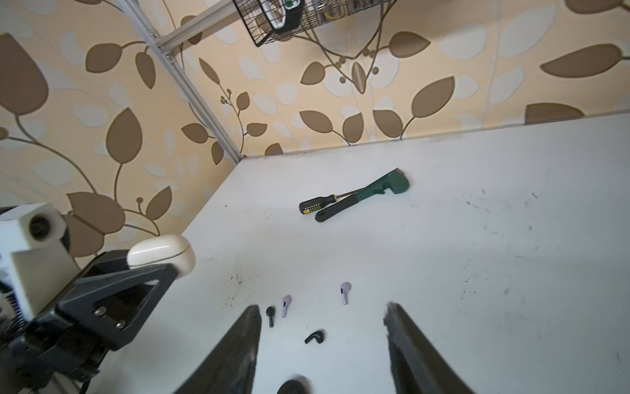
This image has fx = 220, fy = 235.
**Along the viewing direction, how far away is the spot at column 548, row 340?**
25.9 centimetres

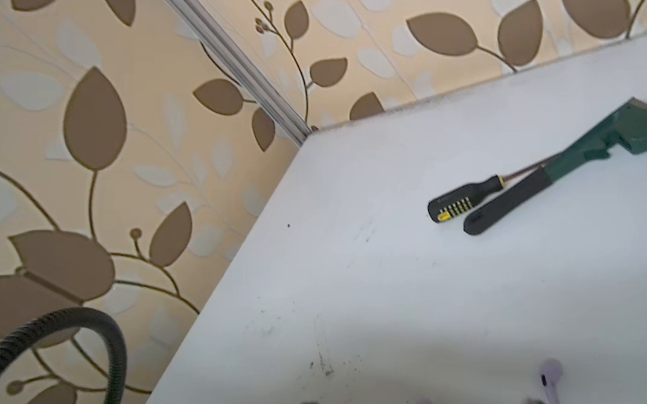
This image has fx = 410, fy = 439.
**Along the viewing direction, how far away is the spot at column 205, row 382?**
60.9 centimetres

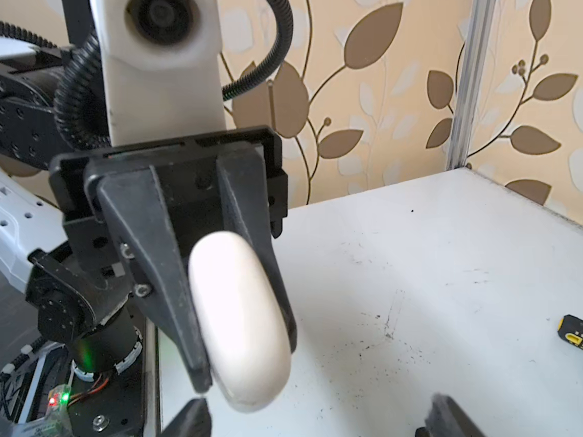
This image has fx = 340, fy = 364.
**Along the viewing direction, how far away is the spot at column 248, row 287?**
10.7 centimetres

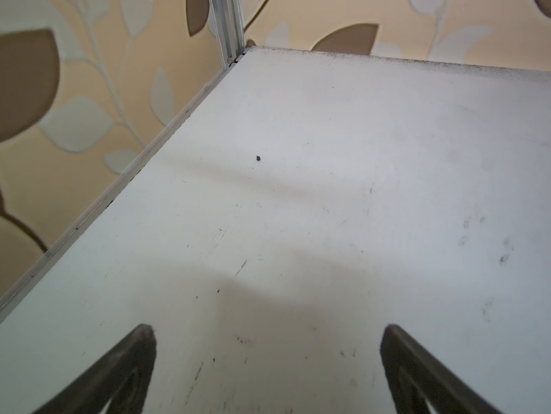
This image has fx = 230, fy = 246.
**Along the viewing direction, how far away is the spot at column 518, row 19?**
29.1 centimetres

